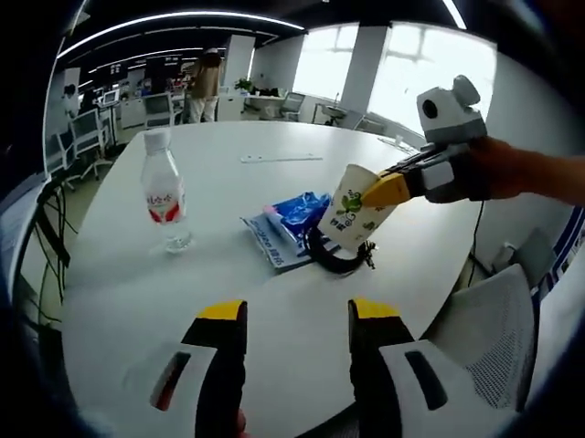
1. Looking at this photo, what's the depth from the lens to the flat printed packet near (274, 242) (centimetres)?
28.9 cm
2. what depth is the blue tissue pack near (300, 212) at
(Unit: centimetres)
33.3 cm
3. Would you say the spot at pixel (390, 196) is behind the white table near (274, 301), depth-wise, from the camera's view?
No
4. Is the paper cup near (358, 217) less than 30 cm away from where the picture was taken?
Yes
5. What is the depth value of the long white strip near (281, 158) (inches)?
23.4 in
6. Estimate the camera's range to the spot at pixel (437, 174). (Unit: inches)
5.5 in
